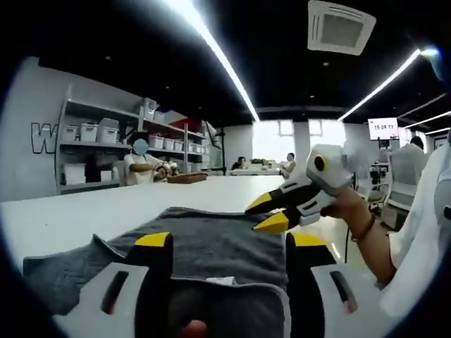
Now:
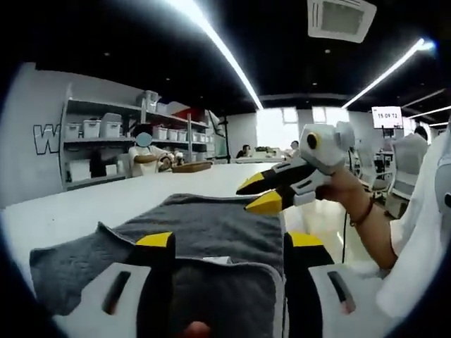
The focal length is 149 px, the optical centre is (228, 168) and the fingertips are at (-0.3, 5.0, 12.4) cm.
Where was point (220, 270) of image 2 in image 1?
[226, 291]
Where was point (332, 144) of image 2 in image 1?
[339, 166]
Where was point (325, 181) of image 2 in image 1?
[330, 201]
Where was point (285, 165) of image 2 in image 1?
[291, 184]
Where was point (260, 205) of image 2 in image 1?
[267, 226]
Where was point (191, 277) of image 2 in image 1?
[195, 298]
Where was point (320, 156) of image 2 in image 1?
[326, 178]
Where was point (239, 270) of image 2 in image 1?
[245, 291]
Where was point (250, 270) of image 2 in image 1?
[257, 291]
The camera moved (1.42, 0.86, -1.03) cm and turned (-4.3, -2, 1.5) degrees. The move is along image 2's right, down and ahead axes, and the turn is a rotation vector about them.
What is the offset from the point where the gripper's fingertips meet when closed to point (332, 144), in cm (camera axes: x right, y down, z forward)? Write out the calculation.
In image 1: (339, 166)
Lens distortion: too large to triangulate
Depth by eye ≈ 16.4 cm
Right of the camera ≈ 14.2 cm
Down from the camera ≈ -3.2 cm
From the fingertips = (right, down, depth) - fingertips = (14.2, -3.2, 16.4) - (-0.3, 5.0, 12.4) = (14.5, -8.2, 4.0) cm
If I closed now, would that point be between the fingertips? no
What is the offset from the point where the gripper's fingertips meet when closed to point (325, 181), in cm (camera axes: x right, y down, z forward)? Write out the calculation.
In image 1: (330, 201)
Lens distortion: too large to triangulate
Depth by eye ≈ 18.0 cm
Right of the camera ≈ 13.9 cm
Down from the camera ≈ 1.8 cm
From the fingertips = (right, down, depth) - fingertips = (13.9, 1.8, 18.0) - (-0.3, 5.0, 12.4) = (14.2, -3.2, 5.6) cm
If I closed now, would that point be between the fingertips? no
